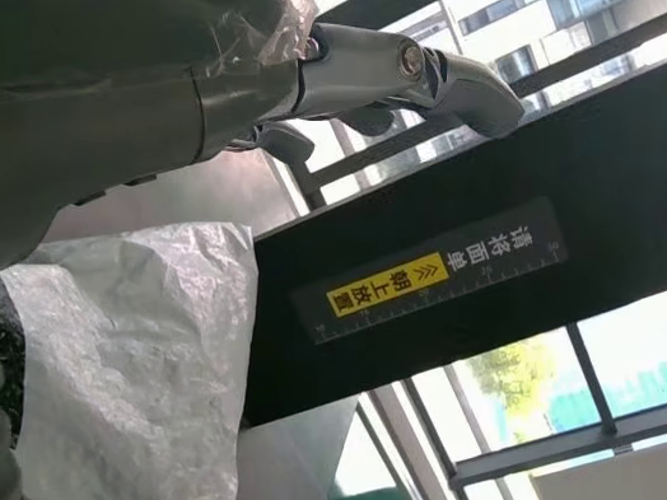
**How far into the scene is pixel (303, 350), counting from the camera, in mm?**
About 418 mm from the camera.

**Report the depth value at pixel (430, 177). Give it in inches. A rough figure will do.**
Approximately 14 in.

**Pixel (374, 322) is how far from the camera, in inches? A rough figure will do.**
Looks like 16 in.

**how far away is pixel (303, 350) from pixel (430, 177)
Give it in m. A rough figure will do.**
About 0.16 m.

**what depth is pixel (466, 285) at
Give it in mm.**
375 mm, roughly.

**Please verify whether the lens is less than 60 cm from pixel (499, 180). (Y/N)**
Y

